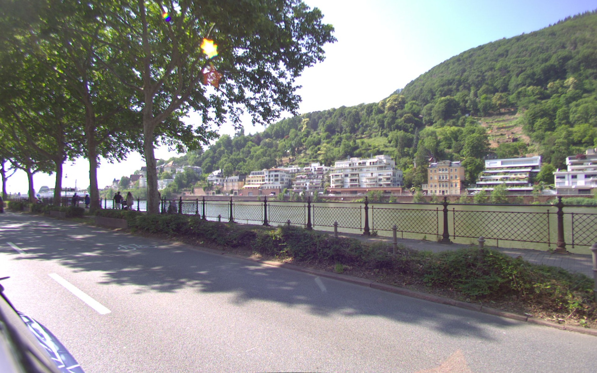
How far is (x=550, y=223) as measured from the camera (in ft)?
23.8

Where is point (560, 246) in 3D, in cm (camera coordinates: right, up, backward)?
(607, -134, -705)

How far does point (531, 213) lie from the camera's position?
7.48 meters

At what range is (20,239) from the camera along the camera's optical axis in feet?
34.4

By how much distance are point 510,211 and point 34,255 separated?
1176 cm

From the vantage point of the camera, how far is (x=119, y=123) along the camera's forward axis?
3112cm

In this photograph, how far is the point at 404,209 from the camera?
9502 mm

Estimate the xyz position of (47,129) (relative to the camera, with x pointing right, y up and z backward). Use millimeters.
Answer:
(-25588, 5701, -32226)

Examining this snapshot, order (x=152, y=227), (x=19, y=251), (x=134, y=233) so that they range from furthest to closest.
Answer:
(x=134, y=233) > (x=152, y=227) > (x=19, y=251)

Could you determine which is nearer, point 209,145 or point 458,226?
point 458,226

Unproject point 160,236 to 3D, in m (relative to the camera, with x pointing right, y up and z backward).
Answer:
(-4.81, -1.79, -11.17)

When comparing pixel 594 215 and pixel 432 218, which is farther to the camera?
pixel 432 218

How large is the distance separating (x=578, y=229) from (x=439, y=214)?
2.94 m

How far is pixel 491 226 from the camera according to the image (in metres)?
8.03

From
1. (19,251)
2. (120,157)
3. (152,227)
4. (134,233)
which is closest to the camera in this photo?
(19,251)

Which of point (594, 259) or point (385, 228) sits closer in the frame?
point (594, 259)

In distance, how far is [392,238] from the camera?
9.80 m

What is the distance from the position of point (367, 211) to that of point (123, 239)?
8.61 metres

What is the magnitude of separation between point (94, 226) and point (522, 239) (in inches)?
691

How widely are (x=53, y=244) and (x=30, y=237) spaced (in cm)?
272

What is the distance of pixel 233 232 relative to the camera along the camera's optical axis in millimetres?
8753

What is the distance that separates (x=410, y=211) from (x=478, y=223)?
1.77m

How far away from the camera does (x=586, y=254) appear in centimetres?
684
